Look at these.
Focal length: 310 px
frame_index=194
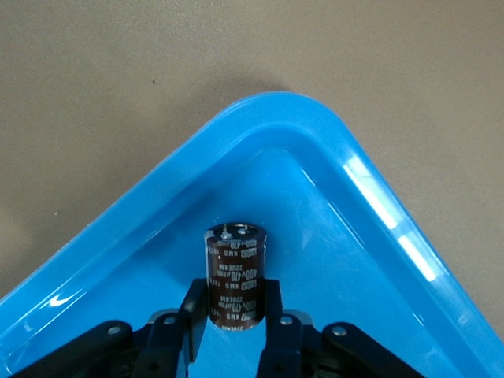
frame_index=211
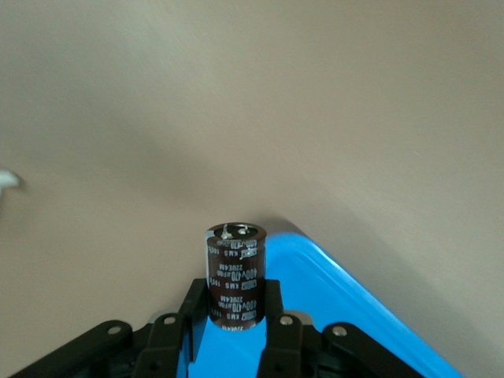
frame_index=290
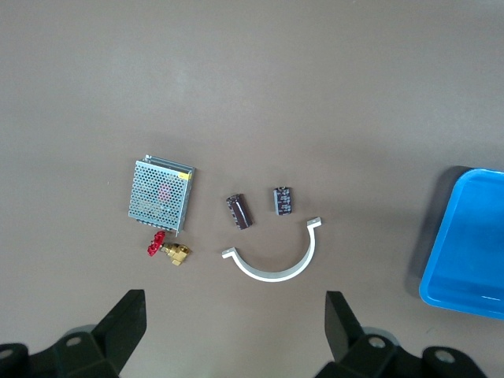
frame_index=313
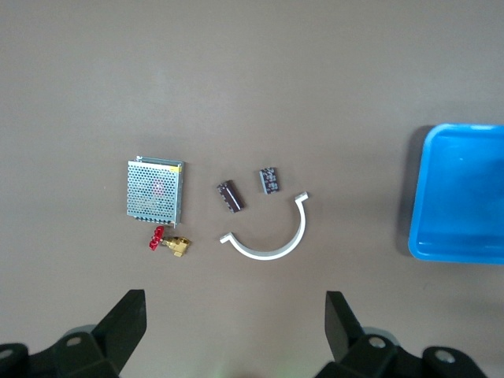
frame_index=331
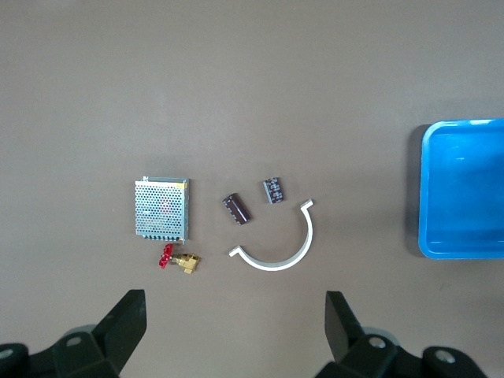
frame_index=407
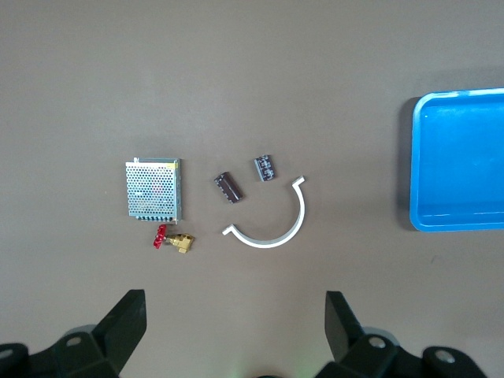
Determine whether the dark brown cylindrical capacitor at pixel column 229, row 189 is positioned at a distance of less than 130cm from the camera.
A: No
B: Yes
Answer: B: Yes
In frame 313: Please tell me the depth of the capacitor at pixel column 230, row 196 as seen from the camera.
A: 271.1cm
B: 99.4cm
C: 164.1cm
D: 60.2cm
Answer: D: 60.2cm
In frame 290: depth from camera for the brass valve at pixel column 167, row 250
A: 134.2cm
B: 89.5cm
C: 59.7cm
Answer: C: 59.7cm
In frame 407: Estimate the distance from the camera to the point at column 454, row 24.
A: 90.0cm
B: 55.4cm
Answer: B: 55.4cm
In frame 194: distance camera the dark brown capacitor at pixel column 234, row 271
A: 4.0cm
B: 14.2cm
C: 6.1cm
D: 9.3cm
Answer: B: 14.2cm
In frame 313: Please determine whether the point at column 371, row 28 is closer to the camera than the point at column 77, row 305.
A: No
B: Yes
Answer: B: Yes
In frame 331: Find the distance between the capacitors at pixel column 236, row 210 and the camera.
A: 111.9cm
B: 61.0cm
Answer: B: 61.0cm
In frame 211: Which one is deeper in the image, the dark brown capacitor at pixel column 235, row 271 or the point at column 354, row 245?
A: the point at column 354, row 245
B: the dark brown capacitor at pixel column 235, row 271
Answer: A: the point at column 354, row 245
